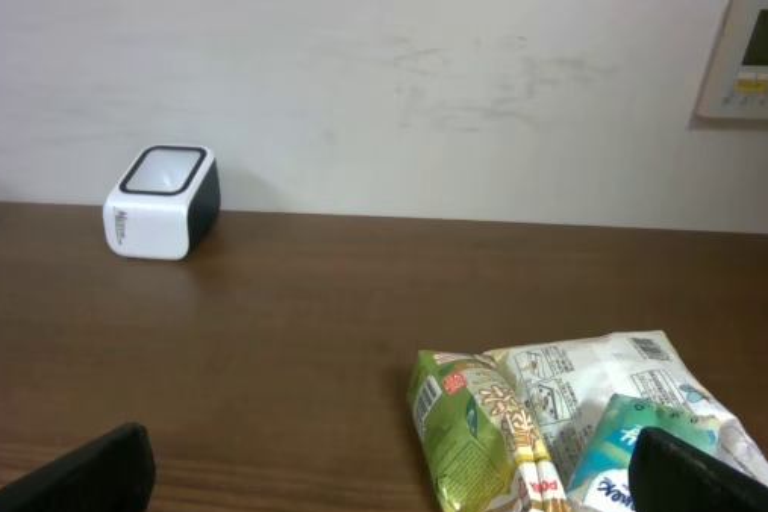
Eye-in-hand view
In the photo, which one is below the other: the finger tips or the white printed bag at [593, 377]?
the finger tips
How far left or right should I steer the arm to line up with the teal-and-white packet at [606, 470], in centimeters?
10 right
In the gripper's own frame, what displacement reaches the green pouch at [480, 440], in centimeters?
5 right, 11 down and 12 forward
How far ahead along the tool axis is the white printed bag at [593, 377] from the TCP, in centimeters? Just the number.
17
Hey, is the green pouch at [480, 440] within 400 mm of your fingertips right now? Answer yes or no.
yes
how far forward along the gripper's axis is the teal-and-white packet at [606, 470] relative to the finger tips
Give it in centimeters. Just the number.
9
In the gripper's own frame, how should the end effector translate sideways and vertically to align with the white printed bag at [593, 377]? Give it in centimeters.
12 right and 11 down
